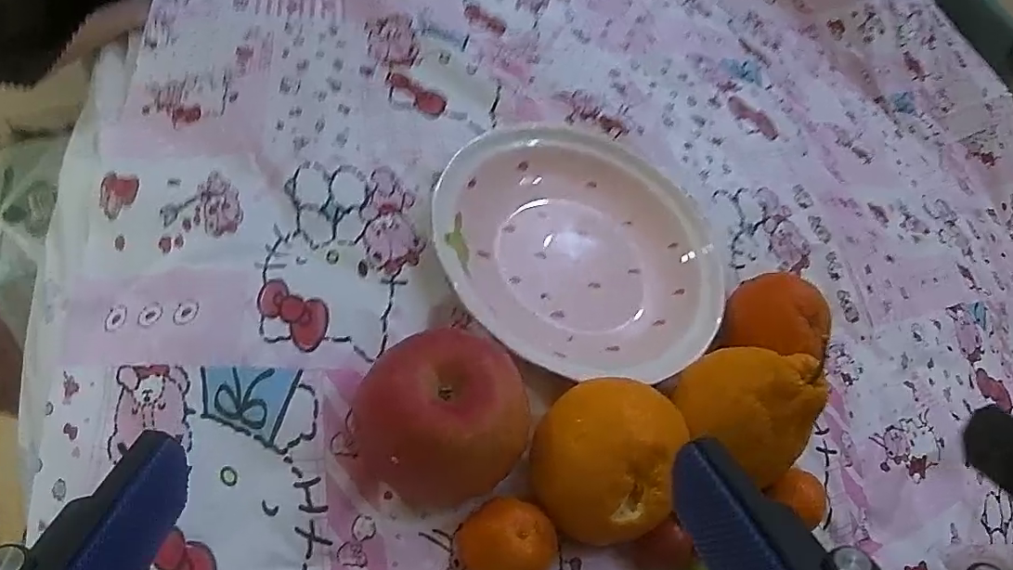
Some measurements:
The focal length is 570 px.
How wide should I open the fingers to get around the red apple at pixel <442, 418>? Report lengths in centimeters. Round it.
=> Roughly 8 cm
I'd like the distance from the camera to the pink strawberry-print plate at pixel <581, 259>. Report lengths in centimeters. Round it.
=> Roughly 37 cm
